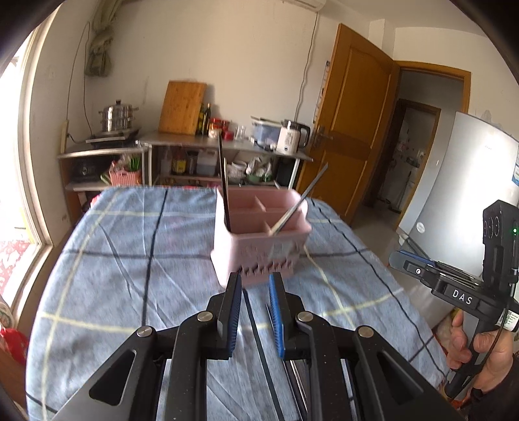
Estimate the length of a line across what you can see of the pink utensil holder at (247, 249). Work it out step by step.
Actual span ≈ 17.0 cm
Edges: (260, 282), (262, 187)
Apparent span = sqrt((262 - 260)^2 + (282 - 187)^2) = 95 px
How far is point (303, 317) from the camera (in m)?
0.08
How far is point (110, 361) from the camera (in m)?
0.04
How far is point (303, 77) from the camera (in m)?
1.37
